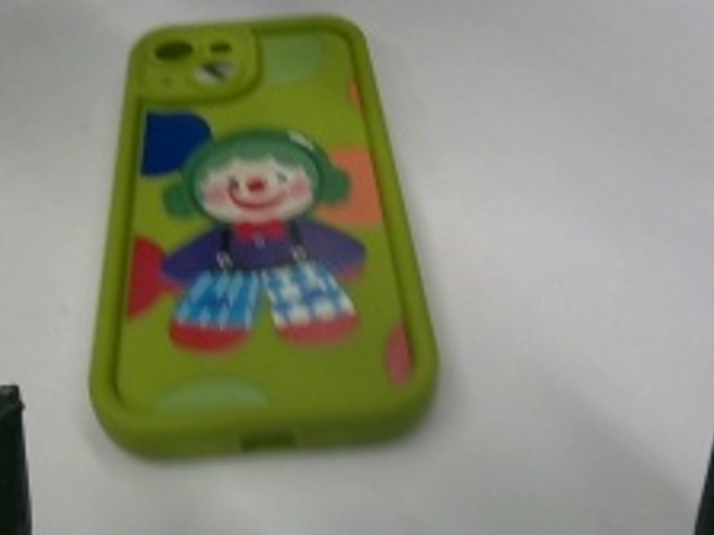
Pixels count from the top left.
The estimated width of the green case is 0.073m.
